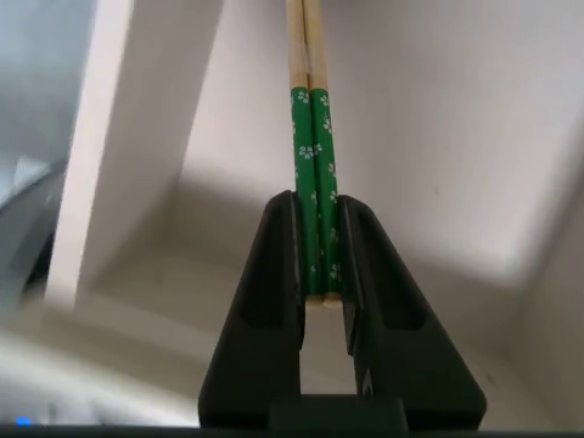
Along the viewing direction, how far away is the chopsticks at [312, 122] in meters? 0.135 m
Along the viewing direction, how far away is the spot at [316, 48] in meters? 0.145 m
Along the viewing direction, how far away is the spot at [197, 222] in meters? 0.349 m
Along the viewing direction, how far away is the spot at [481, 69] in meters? 0.319 m
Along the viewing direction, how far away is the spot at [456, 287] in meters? 0.351 m
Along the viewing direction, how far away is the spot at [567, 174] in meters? 0.331 m
